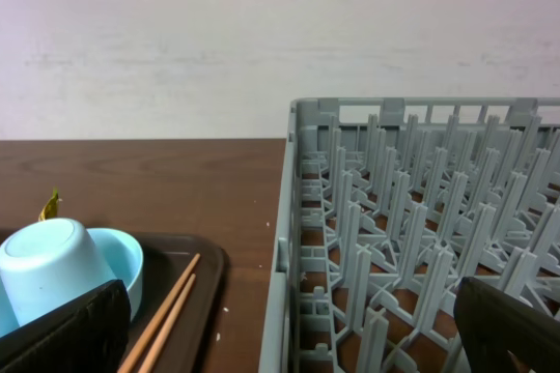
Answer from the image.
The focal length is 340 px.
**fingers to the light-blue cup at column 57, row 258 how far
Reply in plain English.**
The light-blue cup at column 57, row 258 lies roughly 20.8 cm from the fingertips.

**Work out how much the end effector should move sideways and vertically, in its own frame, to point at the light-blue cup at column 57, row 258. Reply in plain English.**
In the gripper's frame, pointing the fingers straight at the light-blue cup at column 57, row 258 calls for a shift of 15.8 cm left and 7.1 cm down.

